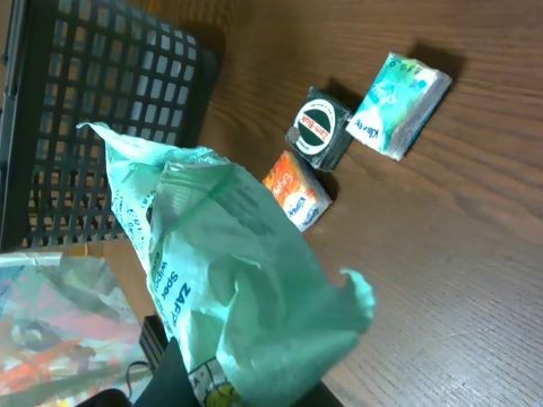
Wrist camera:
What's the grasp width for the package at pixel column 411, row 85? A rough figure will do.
0.05m

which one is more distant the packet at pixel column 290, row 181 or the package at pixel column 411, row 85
The packet

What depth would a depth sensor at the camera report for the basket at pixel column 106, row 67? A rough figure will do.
0.47m

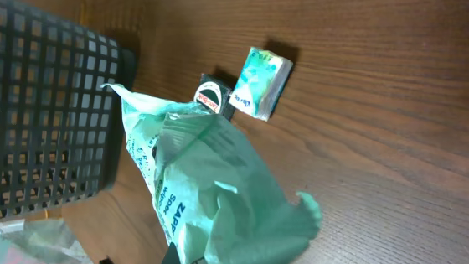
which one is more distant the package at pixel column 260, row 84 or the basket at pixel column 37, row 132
The basket

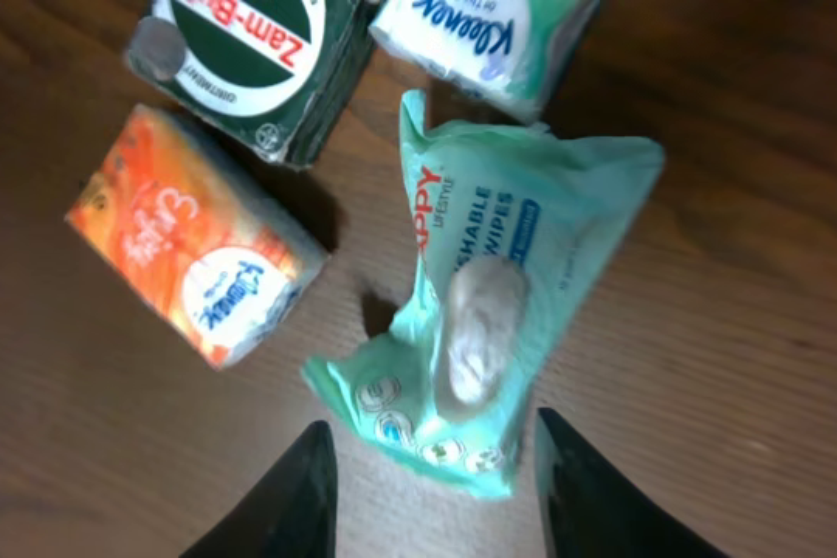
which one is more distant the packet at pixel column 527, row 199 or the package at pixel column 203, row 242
The package

